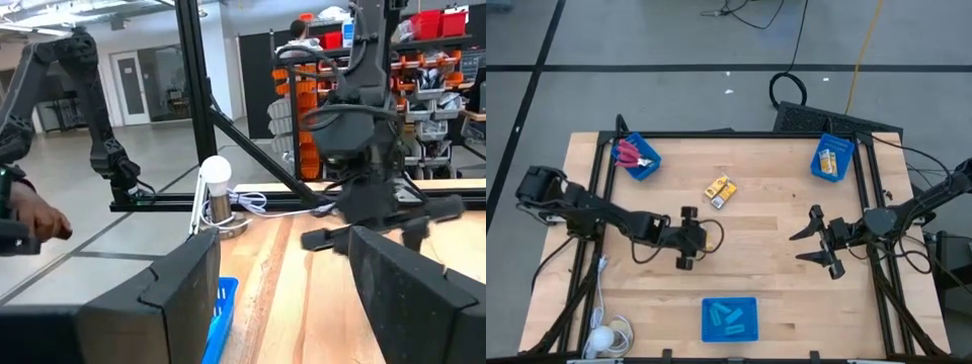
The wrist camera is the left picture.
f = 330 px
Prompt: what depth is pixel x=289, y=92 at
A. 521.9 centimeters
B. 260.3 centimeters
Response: B.

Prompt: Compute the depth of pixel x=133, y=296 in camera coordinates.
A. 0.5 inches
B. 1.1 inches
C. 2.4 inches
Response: C.

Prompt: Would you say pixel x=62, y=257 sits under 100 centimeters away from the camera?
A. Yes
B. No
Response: B.

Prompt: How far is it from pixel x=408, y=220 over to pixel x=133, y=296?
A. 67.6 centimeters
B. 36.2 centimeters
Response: B.

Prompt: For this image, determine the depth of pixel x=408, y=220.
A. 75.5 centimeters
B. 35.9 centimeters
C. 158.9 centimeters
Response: B.

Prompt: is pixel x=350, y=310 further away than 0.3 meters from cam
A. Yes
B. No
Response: A.

